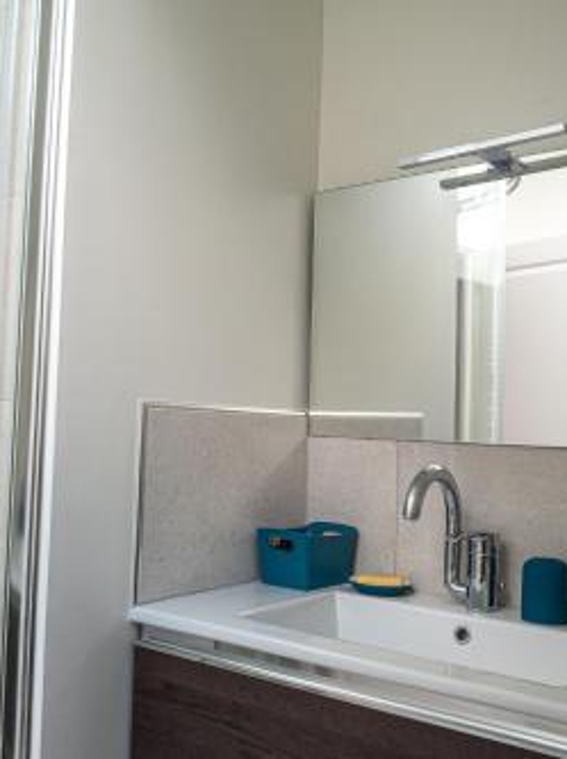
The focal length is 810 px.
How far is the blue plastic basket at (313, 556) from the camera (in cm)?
159.2
